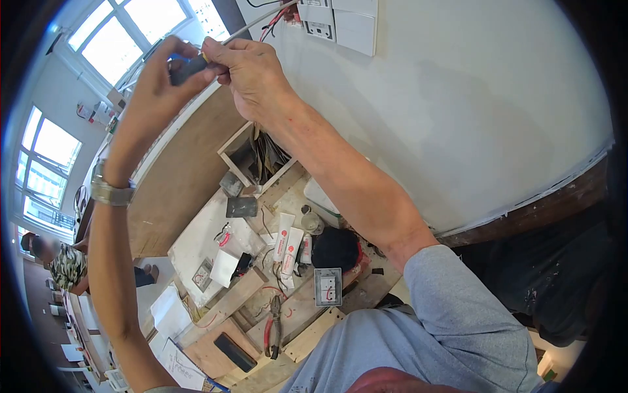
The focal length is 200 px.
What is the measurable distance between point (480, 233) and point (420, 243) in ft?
1.120

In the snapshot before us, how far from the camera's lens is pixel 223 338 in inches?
20.29

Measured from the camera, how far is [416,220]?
0.259 metres

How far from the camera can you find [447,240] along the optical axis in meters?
0.594

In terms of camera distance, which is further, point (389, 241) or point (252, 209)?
point (252, 209)

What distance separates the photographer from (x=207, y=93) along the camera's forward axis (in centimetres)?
52.2

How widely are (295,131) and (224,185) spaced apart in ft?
2.082

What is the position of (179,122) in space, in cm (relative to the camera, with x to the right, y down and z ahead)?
(-43.0, -23.0, 50.2)

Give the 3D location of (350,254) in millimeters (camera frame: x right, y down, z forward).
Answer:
(104, 176, 573)

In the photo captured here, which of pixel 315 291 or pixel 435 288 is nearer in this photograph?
pixel 435 288

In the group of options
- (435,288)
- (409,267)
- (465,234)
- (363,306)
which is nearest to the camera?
(435,288)

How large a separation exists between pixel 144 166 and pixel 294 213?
562 millimetres

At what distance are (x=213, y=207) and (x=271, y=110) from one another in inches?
24.97

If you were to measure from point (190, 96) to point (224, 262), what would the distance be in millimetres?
561

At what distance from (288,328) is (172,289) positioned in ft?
1.889

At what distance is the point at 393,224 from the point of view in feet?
0.835

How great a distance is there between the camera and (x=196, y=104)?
0.517m

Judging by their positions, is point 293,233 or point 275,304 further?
point 293,233

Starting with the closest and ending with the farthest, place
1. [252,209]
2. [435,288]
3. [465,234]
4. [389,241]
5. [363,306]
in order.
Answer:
1. [435,288]
2. [389,241]
3. [465,234]
4. [363,306]
5. [252,209]

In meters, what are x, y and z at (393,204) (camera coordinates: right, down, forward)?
(0.102, 0.012, 0.247)

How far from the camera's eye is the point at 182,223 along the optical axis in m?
0.717

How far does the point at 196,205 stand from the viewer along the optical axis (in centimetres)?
73.9

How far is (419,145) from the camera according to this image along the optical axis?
15.57 inches
